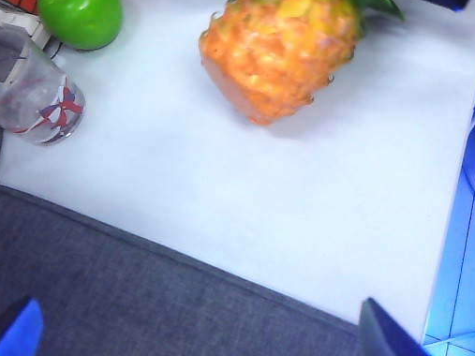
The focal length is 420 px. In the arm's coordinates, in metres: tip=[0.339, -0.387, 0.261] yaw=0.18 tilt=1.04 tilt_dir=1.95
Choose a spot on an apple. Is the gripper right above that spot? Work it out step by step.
Apple: at (81, 6)
Where the gripper would land: (326, 347)
Offset right in the image: about -0.202 m
Offset up in the image: about 0.290 m
Image right, in the arm's axes = (cos(yaw), sin(yaw)) = (cos(0.18), sin(0.18)) = (0.984, 0.179)
Image up, in the arm's axes = (-sin(yaw), cos(yaw)) = (-0.179, 0.984)
Move = offset right * image right + offset up * image up = -0.202 * (0.984, 0.179) + 0.290 * (-0.179, 0.984) = (-0.251, 0.249) m
New position = tip + move = (0.339, -0.387) + (-0.251, 0.249) = (0.088, -0.138) m
Distance to move = sqrt((-0.251)^2 + 0.249^2) = 0.354 m
Lined up (within 0.02 m)? 0.354 >= 0.02, so no
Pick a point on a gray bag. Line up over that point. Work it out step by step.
Gray bag: at (119, 290)
Where the gripper would land: (326, 347)
Offset right in the image: about -0.147 m
Offset up in the image: about 0.035 m
Image right, in the arm's axes = (cos(yaw), sin(yaw)) = (cos(0.18), sin(0.18)) = (0.984, 0.179)
Image up, in the arm's axes = (-sin(yaw), cos(yaw)) = (-0.179, 0.984)
Move = offset right * image right + offset up * image up = -0.147 * (0.984, 0.179) + 0.035 * (-0.179, 0.984) = (-0.151, 0.008) m
New position = tip + move = (0.339, -0.387) + (-0.151, 0.008) = (0.188, -0.379) m
Distance to move = sqrt((-0.151)^2 + 0.008^2) = 0.151 m
Lined up before moving (within 0.02 m)? 0.151 >= 0.02, so no
